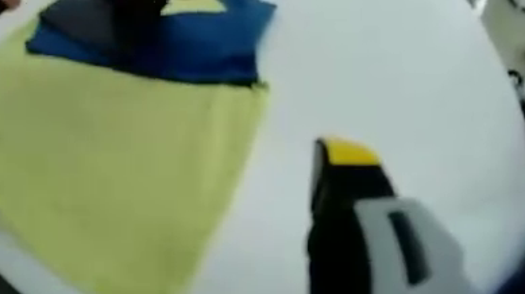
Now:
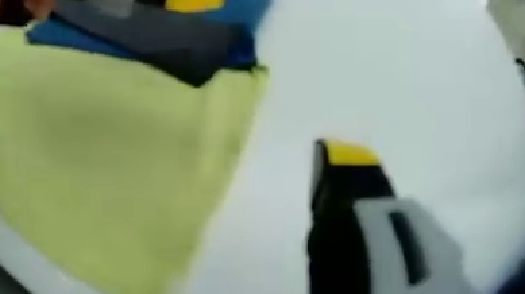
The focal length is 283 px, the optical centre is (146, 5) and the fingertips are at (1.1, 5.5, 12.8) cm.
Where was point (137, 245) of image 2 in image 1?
[139, 252]
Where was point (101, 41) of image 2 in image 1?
[101, 53]
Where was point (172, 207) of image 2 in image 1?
[174, 217]
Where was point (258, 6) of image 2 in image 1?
[259, 21]
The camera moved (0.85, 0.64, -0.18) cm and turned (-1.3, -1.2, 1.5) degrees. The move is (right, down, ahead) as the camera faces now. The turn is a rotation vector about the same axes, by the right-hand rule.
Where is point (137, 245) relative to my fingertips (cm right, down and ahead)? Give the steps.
In image 1: (139, 252)
Lens distortion: too large to triangulate
Estimated depth ≈ 14.2 cm
Right of the camera ≈ -0.6 cm
Down from the camera ≈ 16.4 cm
From the fingertips = (right, down, depth) - fingertips = (-0.6, 16.4, 14.2) - (1.1, 5.5, 12.8) = (-1.7, 10.9, 1.4) cm
Between the fingers? no
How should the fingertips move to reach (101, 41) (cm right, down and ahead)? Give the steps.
In image 1: (101, 53)
Lens distortion: small
Without the rotation = (101, 53) rotated by (1.3, 1.2, -1.5) degrees = (108, 47)
Disparity in x = 108 - 101 = 7 px, too small to triangulate
Estimated depth ≈ 34.6 cm
Right of the camera = (x - centre x) * depth / focal length = (101 - 146) * 34.6 / 283 = -5.5 cm
Down from the camera = (y - centre y) * depth / focal length = (41 - 5) * 34.6 / 283 = 4.4 cm
From the fingertips = (right, down, depth) - fingertips = (-5.5, 4.4, 34.6) - (1.1, 5.5, 12.8) = (-6.6, -1.1, 21.8) cm
Between the fingers? no
